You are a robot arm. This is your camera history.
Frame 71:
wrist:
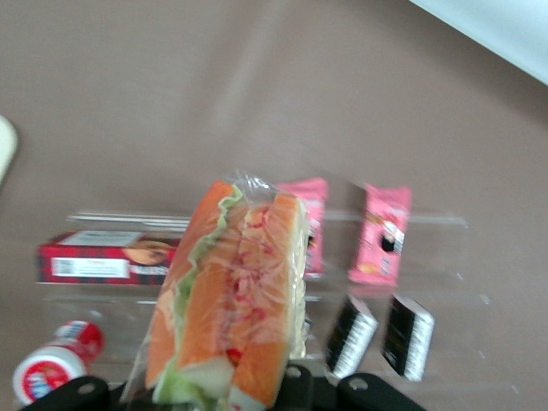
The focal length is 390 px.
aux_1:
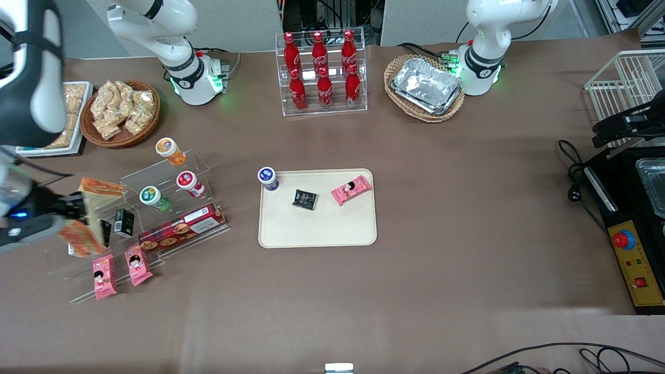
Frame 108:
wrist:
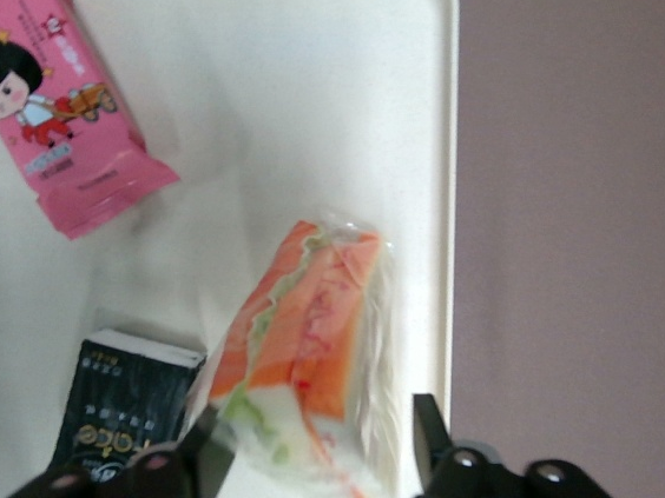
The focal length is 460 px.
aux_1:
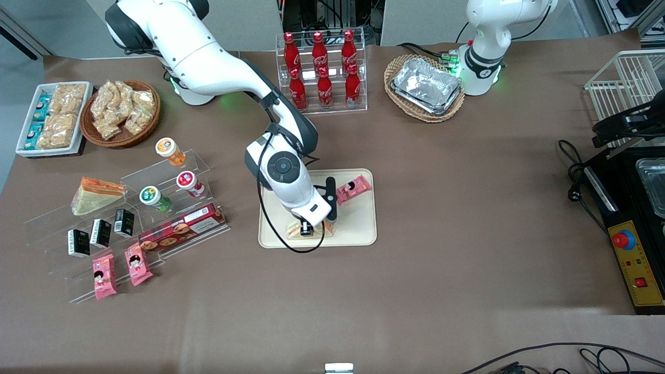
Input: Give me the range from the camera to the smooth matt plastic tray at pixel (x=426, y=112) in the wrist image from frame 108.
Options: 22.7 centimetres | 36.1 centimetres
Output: 22.7 centimetres
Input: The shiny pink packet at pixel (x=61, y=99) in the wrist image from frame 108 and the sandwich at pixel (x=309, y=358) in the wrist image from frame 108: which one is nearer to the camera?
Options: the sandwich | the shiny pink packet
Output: the sandwich
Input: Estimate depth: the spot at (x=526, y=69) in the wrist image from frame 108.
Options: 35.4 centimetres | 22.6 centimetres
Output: 22.6 centimetres
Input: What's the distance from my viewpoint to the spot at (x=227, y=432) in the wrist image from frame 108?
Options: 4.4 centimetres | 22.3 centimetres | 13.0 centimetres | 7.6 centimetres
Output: 13.0 centimetres
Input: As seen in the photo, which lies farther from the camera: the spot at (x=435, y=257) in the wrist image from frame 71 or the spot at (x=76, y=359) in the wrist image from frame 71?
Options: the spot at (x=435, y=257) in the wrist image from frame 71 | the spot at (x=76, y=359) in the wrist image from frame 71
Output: the spot at (x=435, y=257) in the wrist image from frame 71
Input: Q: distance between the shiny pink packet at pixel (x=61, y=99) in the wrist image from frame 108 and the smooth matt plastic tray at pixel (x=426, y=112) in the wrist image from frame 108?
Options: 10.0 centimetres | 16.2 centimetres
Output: 16.2 centimetres
